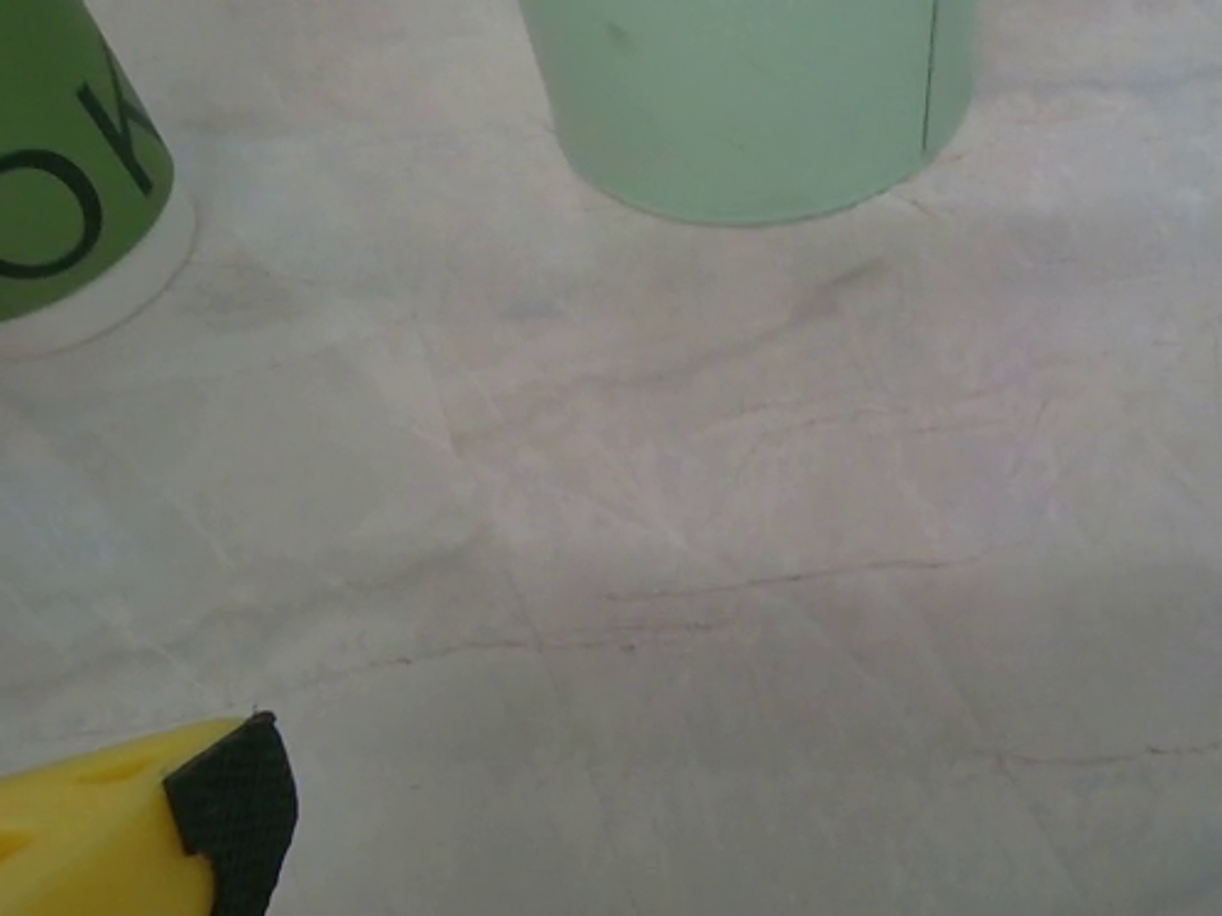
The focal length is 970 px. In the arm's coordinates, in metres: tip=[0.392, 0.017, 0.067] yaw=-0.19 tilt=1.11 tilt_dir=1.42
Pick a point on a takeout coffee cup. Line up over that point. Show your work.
Takeout coffee cup: at (50, 131)
Going straight down, the gripper lands at: (793, 884)
Offset right in the image ≈ -0.138 m
Offset up in the image ≈ 0.126 m
Image right, in the arm's axes = (cos(yaw), sin(yaw)) = (cos(-0.19), sin(-0.19)) = (0.982, -0.189)
Image up, in the arm's axes = (-sin(yaw), cos(yaw)) = (0.189, 0.982)
Move = offset right × image right + offset up × image up = -0.138 × (0.982, -0.189) + 0.126 × (0.189, 0.982) = (-0.112, 0.150) m
Goal = tip + move = (0.392, 0.017) + (-0.112, 0.150) = (0.280, 0.167) m
Distance to move = √((-0.112)² + 0.150²) = 0.187 m
Lined up before moving (within 0.02 m)? 0.187 ≥ 0.02, so no
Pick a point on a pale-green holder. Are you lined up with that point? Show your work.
Pale-green holder: at (735, 8)
Going straight down, the gripper lands at: (793, 884)
Offset right in the image ≈ -0.003 m
Offset up in the image ≈ 0.134 m
Image right, in the arm's axes = (cos(yaw), sin(yaw)) = (cos(-0.19), sin(-0.19)) = (0.982, -0.189)
Image up, in the arm's axes = (-sin(yaw), cos(yaw)) = (0.189, 0.982)
Move = offset right × image right + offset up × image up = -0.003 × (0.982, -0.189) + 0.134 × (0.189, 0.982) = (0.022, 0.132) m
Goal = tip + move = (0.392, 0.017) + (0.022, 0.132) = (0.414, 0.149) m
Distance to move = √(0.022² + 0.132²) = 0.134 m
Lined up (within 0.02 m)? 0.134 ≥ 0.02, so no
